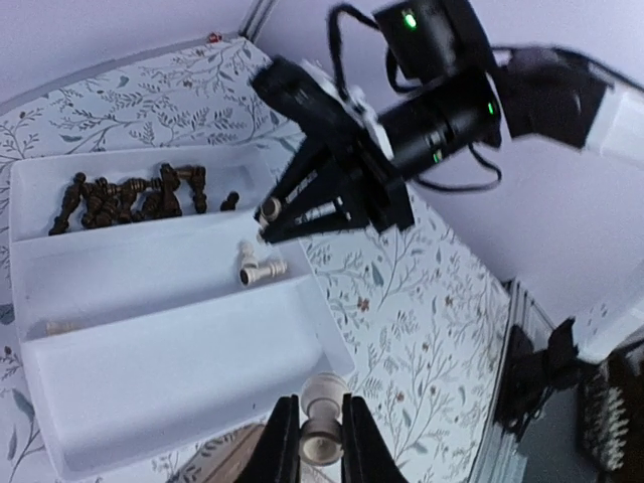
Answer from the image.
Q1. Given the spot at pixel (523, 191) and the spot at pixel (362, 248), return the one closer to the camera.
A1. spot at pixel (362, 248)

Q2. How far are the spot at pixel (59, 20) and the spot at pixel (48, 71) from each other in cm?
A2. 7.3

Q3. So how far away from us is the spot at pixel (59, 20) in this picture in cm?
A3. 26.4

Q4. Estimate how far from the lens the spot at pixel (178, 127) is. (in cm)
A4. 37.8

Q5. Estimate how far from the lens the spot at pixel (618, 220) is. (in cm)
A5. 44.4

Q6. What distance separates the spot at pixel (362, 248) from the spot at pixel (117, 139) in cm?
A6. 32.4

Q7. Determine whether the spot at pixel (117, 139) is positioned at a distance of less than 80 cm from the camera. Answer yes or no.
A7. Yes.

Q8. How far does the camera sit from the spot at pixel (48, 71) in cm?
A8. 30.7

